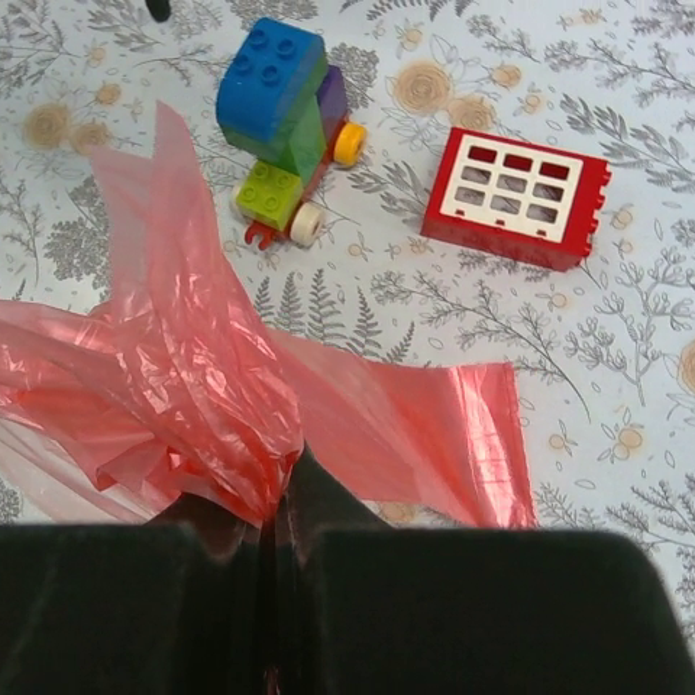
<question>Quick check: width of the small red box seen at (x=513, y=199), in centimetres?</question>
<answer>6.9 centimetres</answer>
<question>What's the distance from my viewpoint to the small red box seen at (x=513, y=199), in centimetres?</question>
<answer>34.5 centimetres</answer>
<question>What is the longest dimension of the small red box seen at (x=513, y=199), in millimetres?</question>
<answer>97 millimetres</answer>
